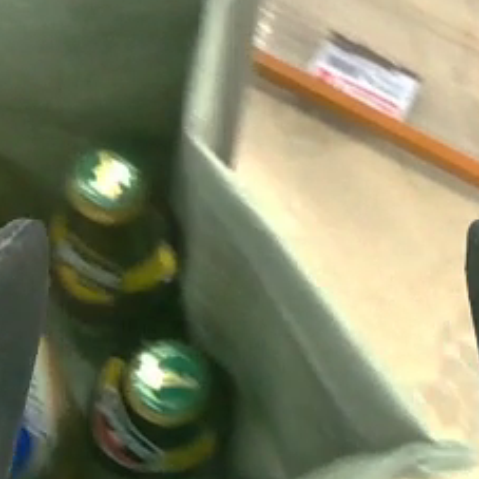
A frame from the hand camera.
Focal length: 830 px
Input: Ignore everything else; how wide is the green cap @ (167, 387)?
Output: approx. 1.2 inches
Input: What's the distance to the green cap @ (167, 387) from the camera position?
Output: approx. 11.5 inches
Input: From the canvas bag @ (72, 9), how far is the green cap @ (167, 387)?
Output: approx. 5.5 inches
